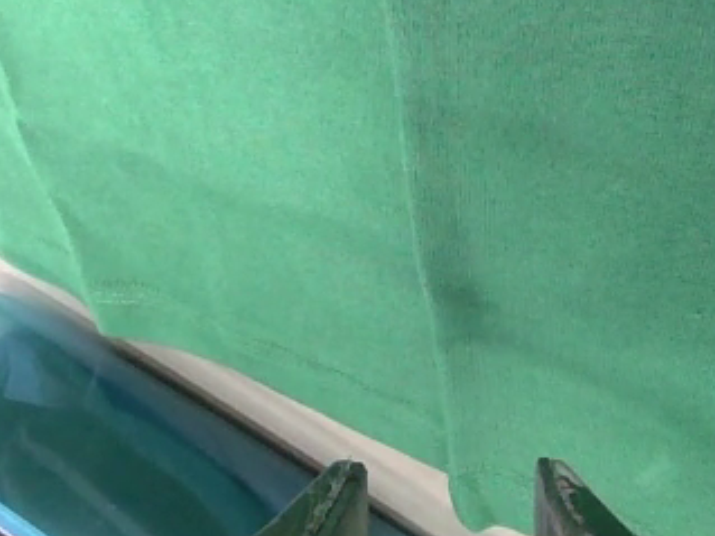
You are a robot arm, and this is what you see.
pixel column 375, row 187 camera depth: 0.173 m.
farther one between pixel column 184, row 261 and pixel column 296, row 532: Pixel column 184, row 261.
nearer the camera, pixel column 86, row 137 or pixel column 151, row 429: Pixel column 86, row 137.
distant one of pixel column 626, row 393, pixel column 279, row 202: Pixel column 279, row 202.
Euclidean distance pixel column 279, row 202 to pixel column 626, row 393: 0.085 m.
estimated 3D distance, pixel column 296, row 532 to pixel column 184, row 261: 0.143 m.
